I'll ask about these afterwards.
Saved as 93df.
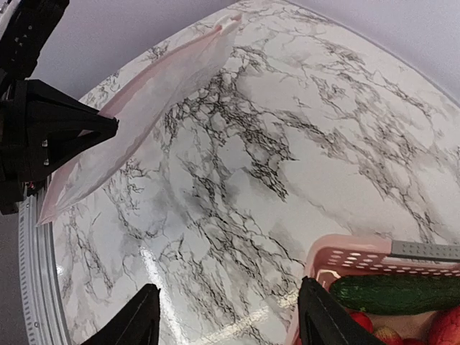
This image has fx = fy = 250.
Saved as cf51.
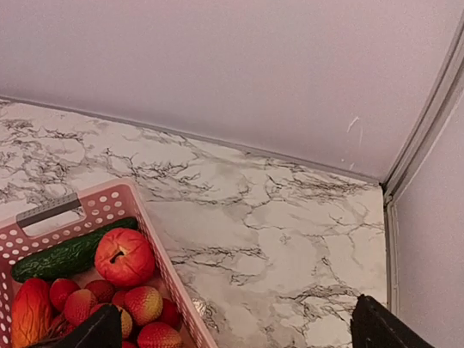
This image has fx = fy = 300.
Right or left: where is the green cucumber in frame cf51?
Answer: left
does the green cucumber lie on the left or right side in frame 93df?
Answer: right
